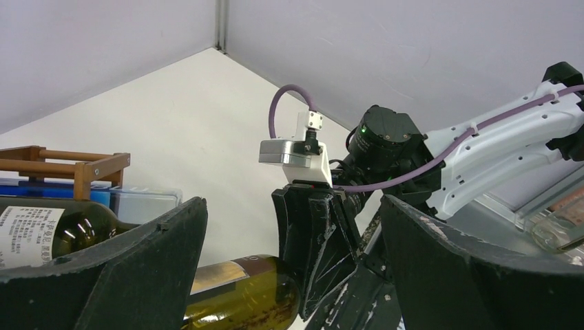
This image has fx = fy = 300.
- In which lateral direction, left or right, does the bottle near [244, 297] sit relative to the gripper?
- left
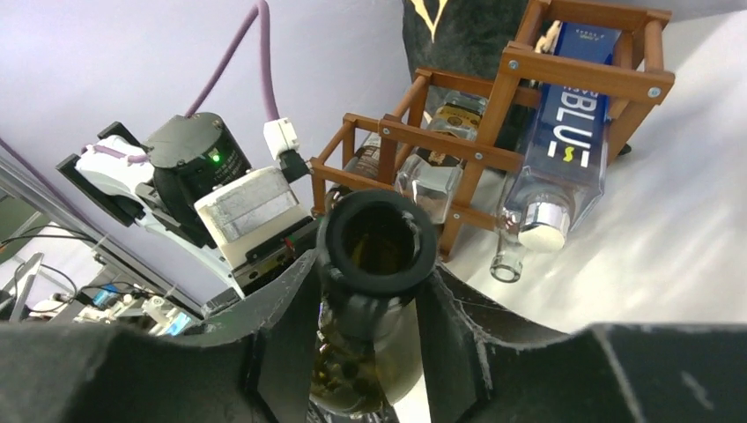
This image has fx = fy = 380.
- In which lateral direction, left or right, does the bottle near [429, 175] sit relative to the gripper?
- right
